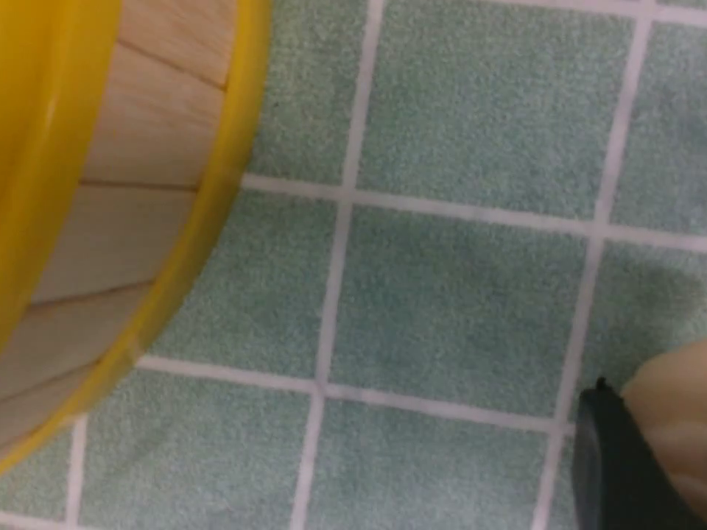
| camera-to-spot at <19, 64> distance | 68 mm |
| camera-to-spot at <148, 492> distance | 143 mm |
| camera-to-spot at <0, 173> distance | 71 mm |
| camera-to-spot at <136, 131> distance | 89 mm |
| camera-to-spot at <358, 43> distance | 126 mm |
| camera-to-spot at <69, 135> distance | 75 mm |
